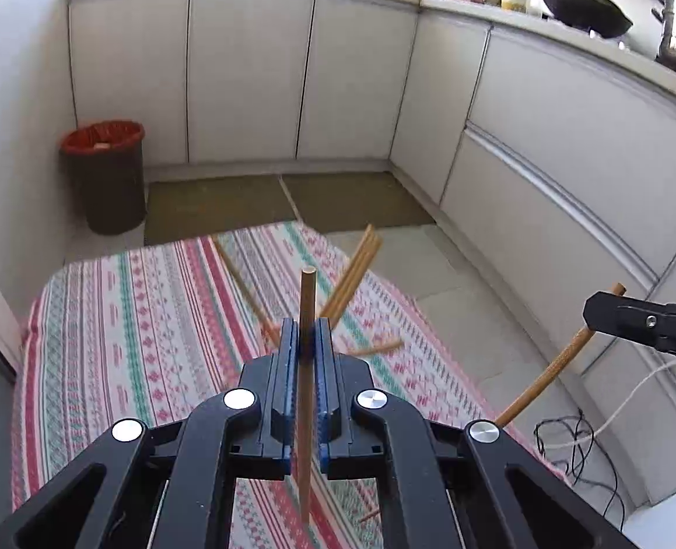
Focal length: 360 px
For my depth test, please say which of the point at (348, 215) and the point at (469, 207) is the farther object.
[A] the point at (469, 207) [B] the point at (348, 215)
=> [B]
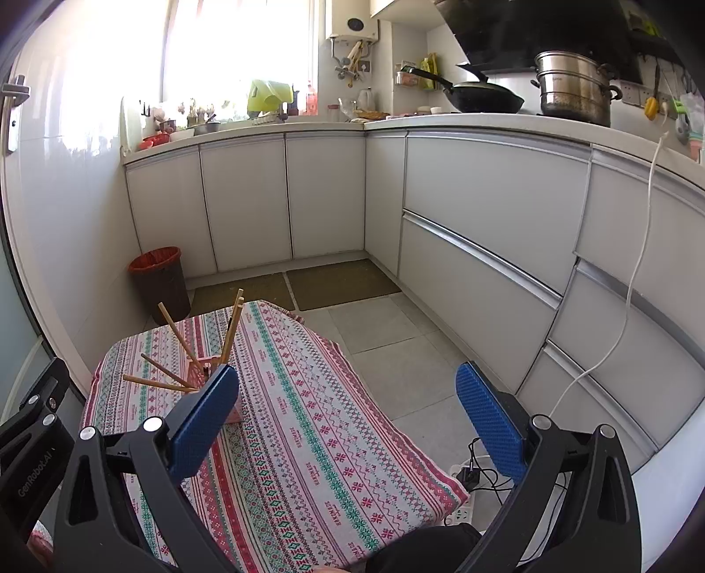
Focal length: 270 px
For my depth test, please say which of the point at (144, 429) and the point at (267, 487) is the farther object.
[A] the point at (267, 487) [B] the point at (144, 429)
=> [A]
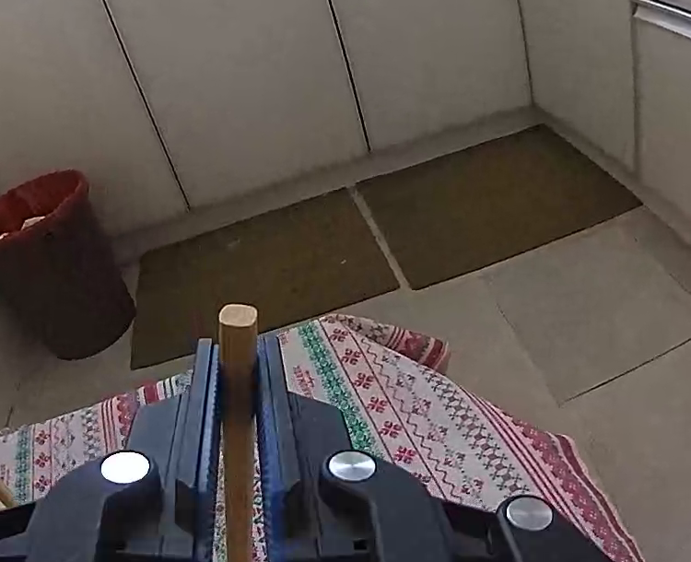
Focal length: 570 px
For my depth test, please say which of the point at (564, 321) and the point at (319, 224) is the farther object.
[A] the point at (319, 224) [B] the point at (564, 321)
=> [A]
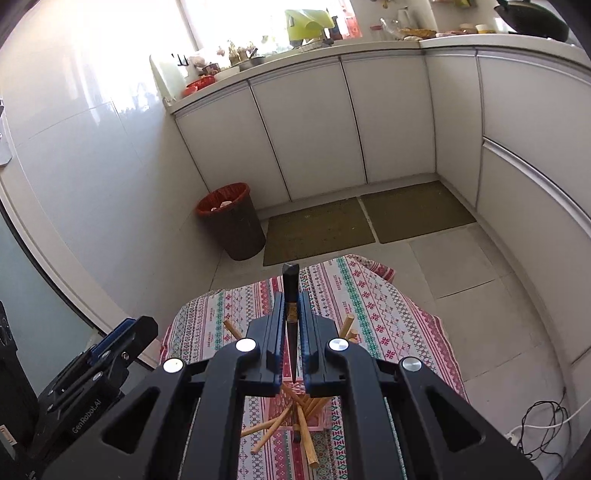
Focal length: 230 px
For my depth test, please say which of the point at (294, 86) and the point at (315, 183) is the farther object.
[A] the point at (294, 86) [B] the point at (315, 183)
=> [B]
